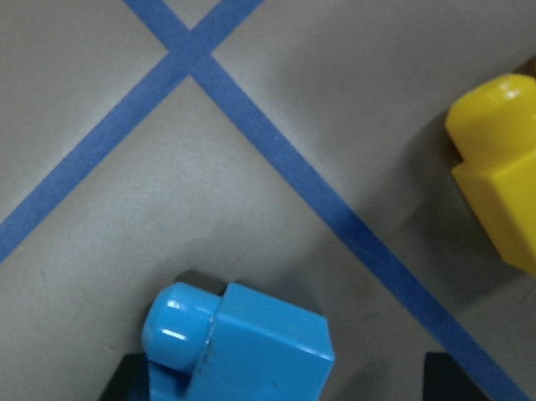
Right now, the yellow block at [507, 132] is 0.10 metres from the gripper tips.
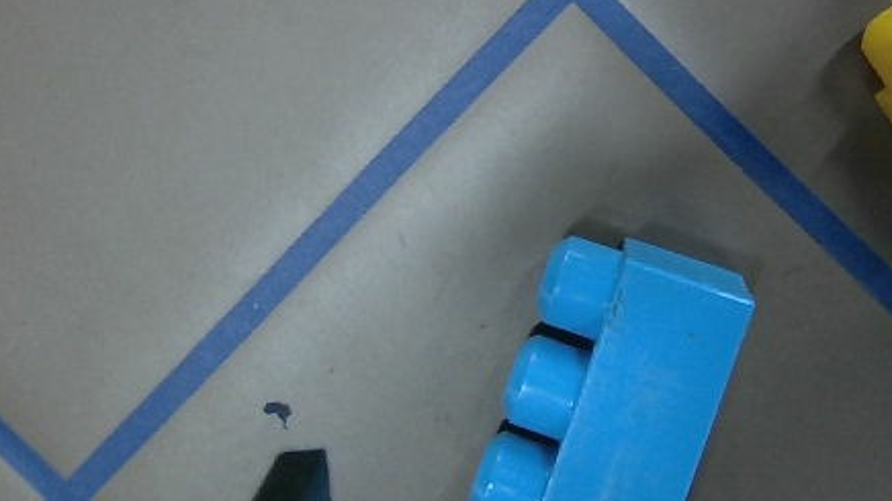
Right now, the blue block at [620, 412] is 0.10 metres from the gripper tips.
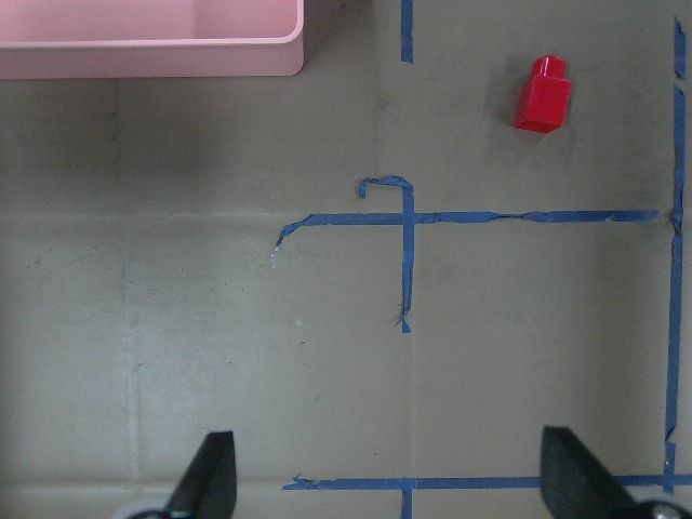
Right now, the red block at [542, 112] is 0.34 metres from the gripper tips.
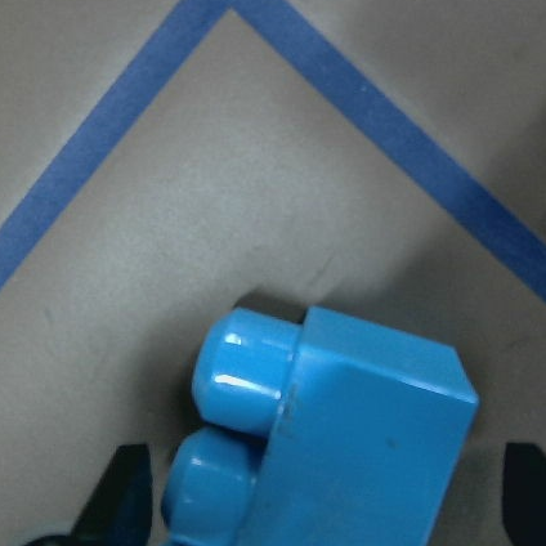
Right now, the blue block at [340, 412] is 0.04 metres from the gripper tips.
